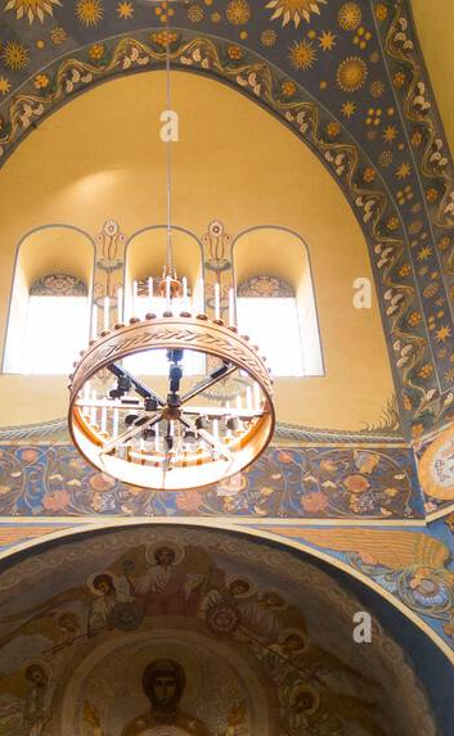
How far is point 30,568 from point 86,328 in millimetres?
2927

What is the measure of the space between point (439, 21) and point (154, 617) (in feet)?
20.4

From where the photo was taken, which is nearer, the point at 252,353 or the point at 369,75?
the point at 252,353

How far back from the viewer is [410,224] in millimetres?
12369

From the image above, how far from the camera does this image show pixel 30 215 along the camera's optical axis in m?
12.8

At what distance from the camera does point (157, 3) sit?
43.8ft

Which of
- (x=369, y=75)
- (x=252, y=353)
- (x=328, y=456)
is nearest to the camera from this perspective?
(x=252, y=353)

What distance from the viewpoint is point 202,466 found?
31.2 ft

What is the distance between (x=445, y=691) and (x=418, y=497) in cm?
172

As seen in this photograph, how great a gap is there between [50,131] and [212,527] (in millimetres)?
4981

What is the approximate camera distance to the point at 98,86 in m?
13.4

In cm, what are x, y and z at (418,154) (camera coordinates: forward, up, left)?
(1254, 204, -185)

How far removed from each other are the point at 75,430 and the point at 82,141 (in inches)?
193

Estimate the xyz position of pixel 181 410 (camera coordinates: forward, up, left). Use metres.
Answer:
(9.28, -0.32, 0.34)

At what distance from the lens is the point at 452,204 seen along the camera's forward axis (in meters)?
12.1

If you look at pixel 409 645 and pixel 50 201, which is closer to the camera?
pixel 409 645

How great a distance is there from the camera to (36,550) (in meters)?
10.3

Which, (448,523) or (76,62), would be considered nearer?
(448,523)

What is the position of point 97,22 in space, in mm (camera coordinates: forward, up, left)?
(13325, 3529, 1351)

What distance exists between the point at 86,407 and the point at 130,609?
246 cm

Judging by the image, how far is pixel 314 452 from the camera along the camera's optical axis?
1101cm

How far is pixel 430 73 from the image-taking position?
12.6 m

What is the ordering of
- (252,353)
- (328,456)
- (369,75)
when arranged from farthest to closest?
(369,75) > (328,456) > (252,353)
